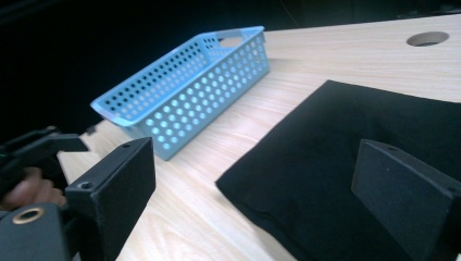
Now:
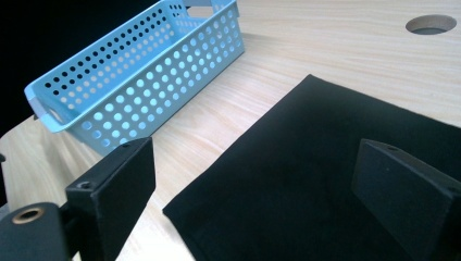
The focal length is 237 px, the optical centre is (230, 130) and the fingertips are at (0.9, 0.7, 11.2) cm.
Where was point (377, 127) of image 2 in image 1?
[389, 110]
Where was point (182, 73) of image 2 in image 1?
[217, 88]
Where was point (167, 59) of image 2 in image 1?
[204, 78]
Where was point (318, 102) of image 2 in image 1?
[337, 98]
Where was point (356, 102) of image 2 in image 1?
[369, 94]
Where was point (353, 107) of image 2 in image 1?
[367, 98]
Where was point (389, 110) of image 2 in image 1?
[398, 97]
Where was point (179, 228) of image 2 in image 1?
[230, 196]
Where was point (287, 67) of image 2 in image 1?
[308, 79]
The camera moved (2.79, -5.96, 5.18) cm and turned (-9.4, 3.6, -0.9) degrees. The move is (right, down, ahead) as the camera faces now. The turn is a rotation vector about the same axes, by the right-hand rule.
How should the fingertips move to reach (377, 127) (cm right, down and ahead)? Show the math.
Same point in image 1: (389, 110)
Lens distortion: small
With the camera's turn undone = (389, 110) rotated by (9.4, -3.6, 0.9) degrees = (373, 74)
Shift in y = 74 - 127 = -53 px
Pixels from centre = 74 - 130 = -56 px
Depth = (focal length * move down - pixels from centre * move ahead) / shift = (237 * (-5.96) - (-56) * 5.18) / (-53) = (-1412.52 - (-290.08)) / (-53) = -1122.44 / (-53) = 21.2 cm
Right of the camera ≈ 13.4 cm
Down from the camera ≈ -0.2 cm
From the fingertips = (right, down, depth) - fingertips = (13.4, -0.2, 21.2) - (0.9, 0.7, 11.2) = (12.5, -0.9, 10.0) cm
Between the fingers? no
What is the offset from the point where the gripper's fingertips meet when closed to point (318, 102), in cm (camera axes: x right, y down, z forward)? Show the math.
Same point in image 1: (337, 98)
Lens distortion: small
With the camera's turn undone = (337, 98) rotated by (9.4, -3.6, 0.9) degrees = (324, 60)
Shift in y = 60 - 102 = -42 px
Pixels from centre = 60 - 130 = -70 px
Depth = (focal length * move down - pixels from centre * move ahead) / shift = (237 * (-5.96) - (-70) * 5.18) / (-42) = (-1412.52 - (-362.6)) / (-42) = -1049.92 / (-42) = 25.0 cm
Right of the camera = (x - centre x) * depth / focal length = (318 - 230) * 25.0 / 237 = 9.3 cm
Down from the camera = (y - centre y) * depth / focal length = (102 - 130) * 25.0 / 237 = -3.0 cm
From the fingertips = (right, down, depth) - fingertips = (9.3, -3.0, 25.0) - (0.9, 0.7, 11.2) = (8.4, -3.7, 13.8) cm
Between the fingers? no
